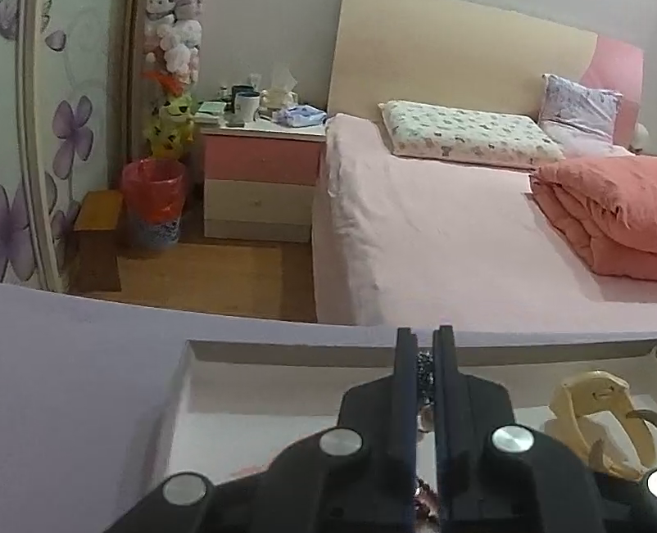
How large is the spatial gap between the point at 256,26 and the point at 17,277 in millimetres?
1345

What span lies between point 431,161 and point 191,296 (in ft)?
3.050

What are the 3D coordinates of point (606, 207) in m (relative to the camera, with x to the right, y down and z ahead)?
(0.660, -0.134, 1.064)

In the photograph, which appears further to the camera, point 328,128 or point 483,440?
point 328,128

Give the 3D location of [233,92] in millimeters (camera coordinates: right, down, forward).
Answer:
(-390, -668, 1879)

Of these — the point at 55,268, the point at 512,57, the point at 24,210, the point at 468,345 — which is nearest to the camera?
the point at 468,345

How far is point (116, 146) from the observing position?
6.499 feet

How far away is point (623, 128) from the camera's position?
2.032 m

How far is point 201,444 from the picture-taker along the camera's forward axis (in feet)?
0.829

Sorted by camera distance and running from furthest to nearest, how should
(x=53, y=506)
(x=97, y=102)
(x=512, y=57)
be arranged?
(x=512, y=57) → (x=97, y=102) → (x=53, y=506)

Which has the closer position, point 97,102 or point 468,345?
point 468,345

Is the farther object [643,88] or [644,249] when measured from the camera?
[643,88]

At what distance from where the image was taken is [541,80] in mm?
1967

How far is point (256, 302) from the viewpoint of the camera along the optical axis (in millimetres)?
1644

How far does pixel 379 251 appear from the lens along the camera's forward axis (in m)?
1.111

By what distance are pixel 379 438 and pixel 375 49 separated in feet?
6.693

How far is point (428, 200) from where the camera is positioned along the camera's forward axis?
54.31 inches

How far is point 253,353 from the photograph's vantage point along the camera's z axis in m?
0.284

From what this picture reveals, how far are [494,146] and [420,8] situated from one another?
27.27 inches

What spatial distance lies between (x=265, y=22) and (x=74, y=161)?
3.131 feet

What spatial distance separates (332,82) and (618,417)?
75.12 inches

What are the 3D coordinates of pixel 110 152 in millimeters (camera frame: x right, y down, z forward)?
(-917, -439, 1905)

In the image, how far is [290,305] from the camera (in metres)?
1.646
